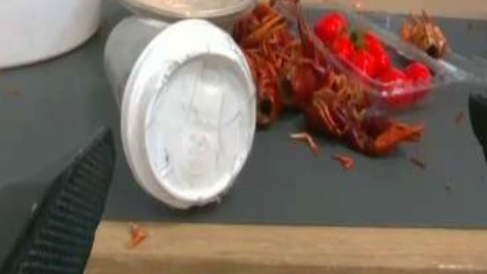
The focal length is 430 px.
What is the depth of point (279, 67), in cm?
37.7
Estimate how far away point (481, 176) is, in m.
0.326
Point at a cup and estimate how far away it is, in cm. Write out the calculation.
Pixel: (179, 115)
Edges: (120, 114), (255, 114)
Size in the image = 255 - 120 = 135 px
Actual size: about 8.1 cm
Distance = focal length * actual size / size in the image = 430 * 8.1 / 135 = 25.8 cm
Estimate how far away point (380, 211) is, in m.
0.284
